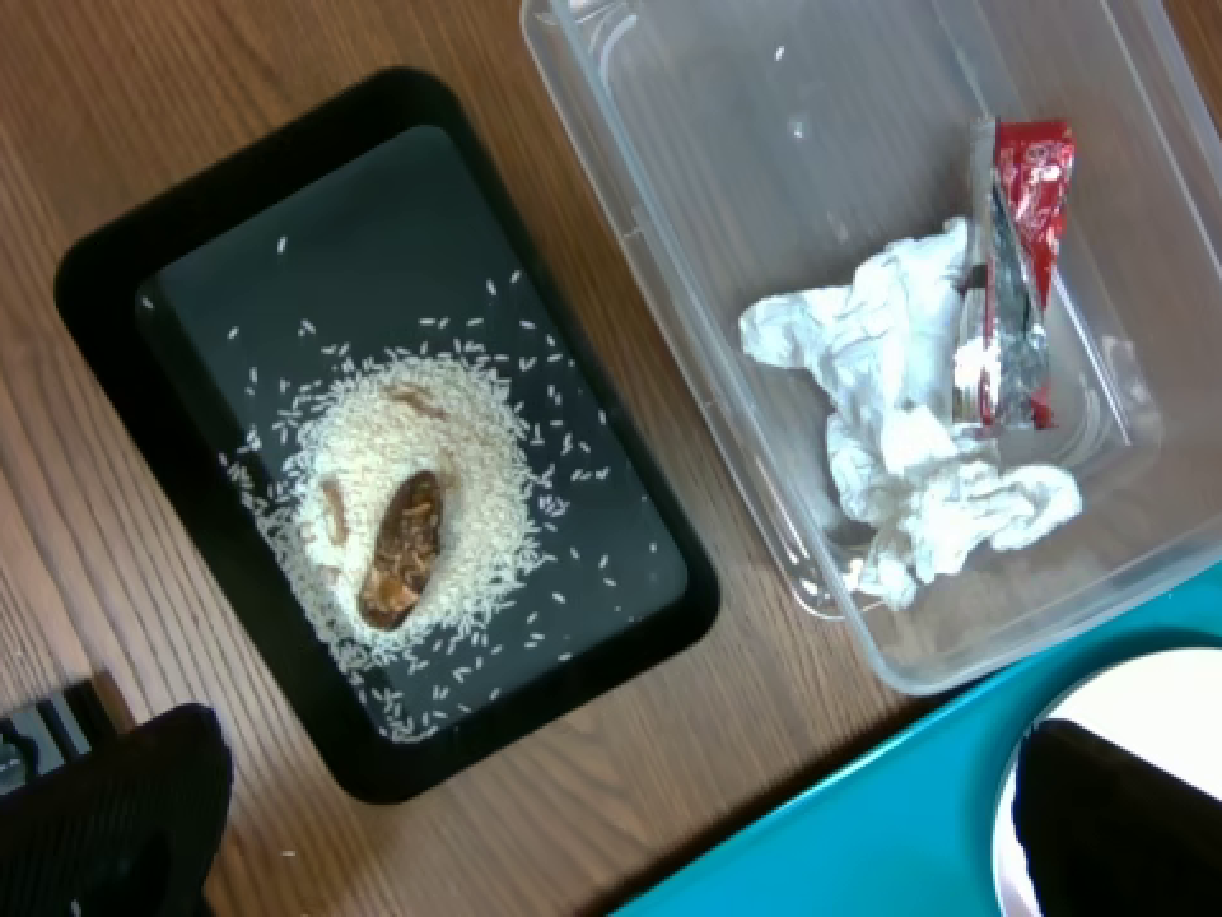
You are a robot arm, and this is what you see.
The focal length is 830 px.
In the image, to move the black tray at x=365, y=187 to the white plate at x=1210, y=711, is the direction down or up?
Down.
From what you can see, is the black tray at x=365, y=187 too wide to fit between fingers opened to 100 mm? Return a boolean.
True
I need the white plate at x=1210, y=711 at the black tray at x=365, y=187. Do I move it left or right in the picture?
Left.
